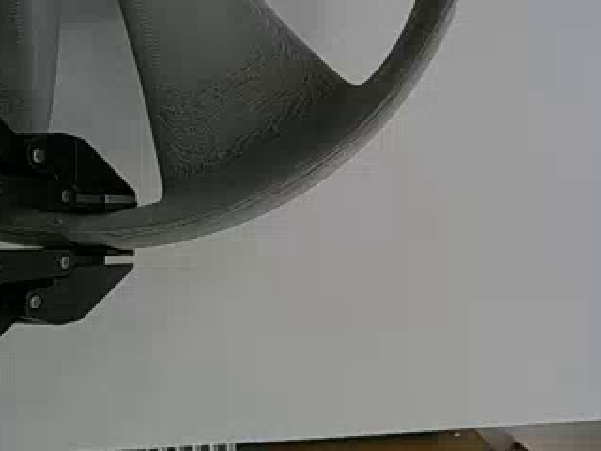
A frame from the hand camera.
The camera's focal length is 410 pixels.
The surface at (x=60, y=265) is 0.128 m above the table.
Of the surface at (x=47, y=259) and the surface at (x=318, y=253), the surface at (x=47, y=259) is higher.
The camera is 0.251 m above the table.
